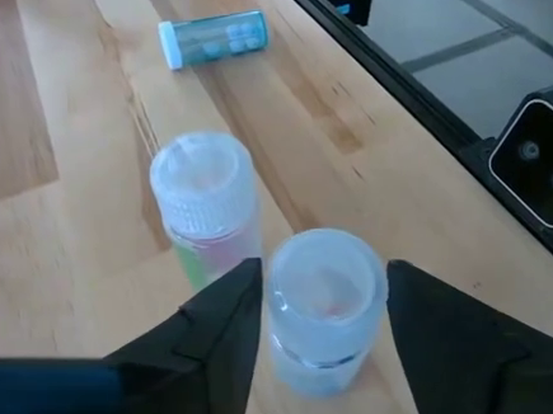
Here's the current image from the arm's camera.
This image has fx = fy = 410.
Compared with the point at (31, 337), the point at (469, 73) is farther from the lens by 1.321 m.
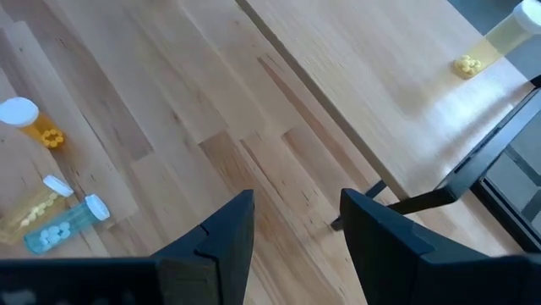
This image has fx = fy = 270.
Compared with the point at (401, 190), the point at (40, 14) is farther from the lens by 0.147 m.
